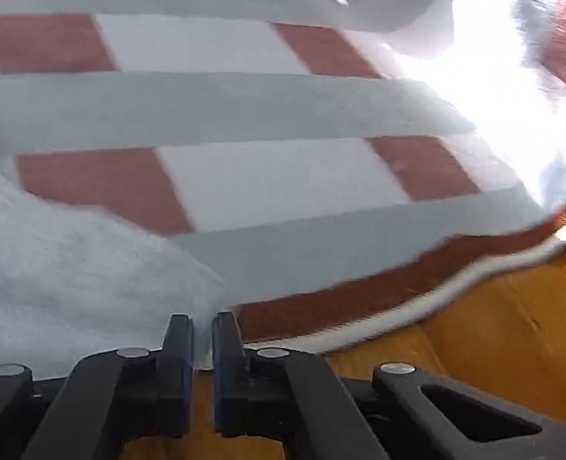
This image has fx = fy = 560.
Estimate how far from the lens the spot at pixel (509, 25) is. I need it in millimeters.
416 millimeters
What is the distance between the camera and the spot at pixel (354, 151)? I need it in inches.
12.8 inches
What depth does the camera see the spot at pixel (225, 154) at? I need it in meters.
0.280 meters
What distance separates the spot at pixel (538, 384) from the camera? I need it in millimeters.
260 millimeters
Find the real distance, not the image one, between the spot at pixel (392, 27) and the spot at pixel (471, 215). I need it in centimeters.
22.9 centimeters
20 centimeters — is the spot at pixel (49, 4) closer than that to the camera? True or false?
false
